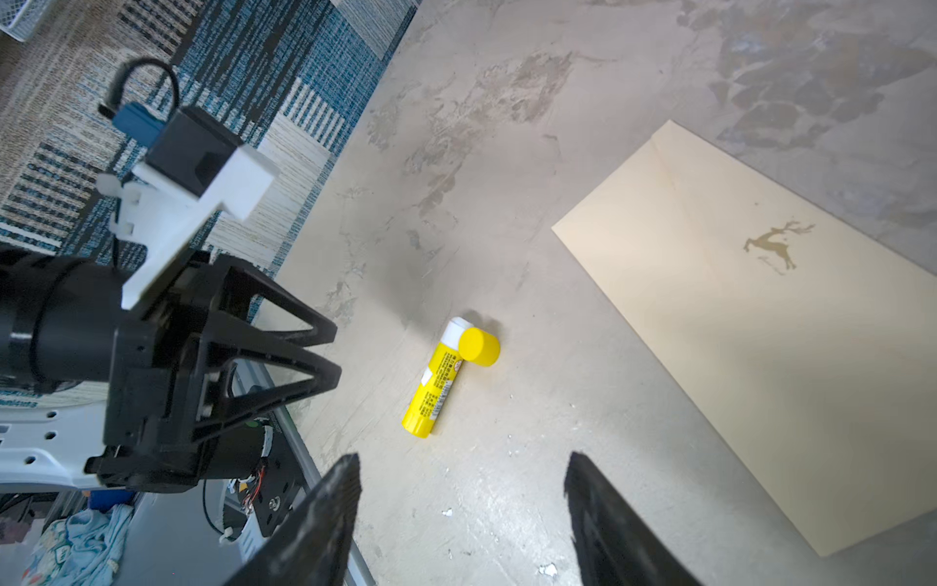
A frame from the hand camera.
Q: Which way, right or left in the camera view, would the small yellow cap @ <479, 346> need to slide to close the horizontal gap with the envelope?
A: right
Q: If the camera fired its flash, would the envelope catch more of that light than the small yellow cap @ <479, 346>?
A: yes
Q: Does moving the small yellow cap @ <479, 346> rightward, as the camera sees it, eat into the gap between it and the envelope?
A: yes
Q: Leaving out the nearer of the small yellow cap @ <479, 346> and the envelope to the camera, is the envelope the one left?
A: no
